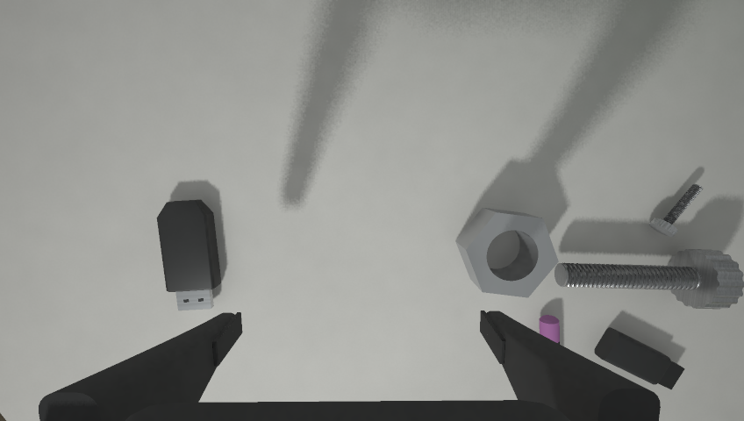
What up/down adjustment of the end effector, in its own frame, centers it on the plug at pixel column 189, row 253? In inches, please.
0.7 inches up
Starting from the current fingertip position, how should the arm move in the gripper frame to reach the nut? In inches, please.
2.6 inches to the right, 0.5 inches up, 1.0 inches forward
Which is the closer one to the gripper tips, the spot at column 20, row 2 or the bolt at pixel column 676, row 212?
The bolt at pixel column 676, row 212
